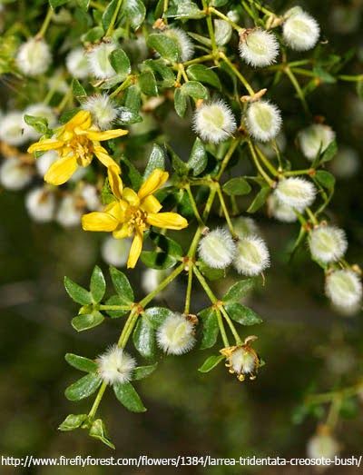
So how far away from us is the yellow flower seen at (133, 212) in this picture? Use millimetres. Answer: 205 millimetres
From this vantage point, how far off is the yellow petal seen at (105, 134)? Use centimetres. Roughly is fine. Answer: 20 centimetres
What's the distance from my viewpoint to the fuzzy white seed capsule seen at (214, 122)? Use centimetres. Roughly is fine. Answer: 21 centimetres
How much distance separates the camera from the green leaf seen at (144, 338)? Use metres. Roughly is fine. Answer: 0.21 metres
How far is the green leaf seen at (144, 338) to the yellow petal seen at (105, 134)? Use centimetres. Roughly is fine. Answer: 4 centimetres
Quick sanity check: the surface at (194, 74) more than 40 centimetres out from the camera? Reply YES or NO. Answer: NO
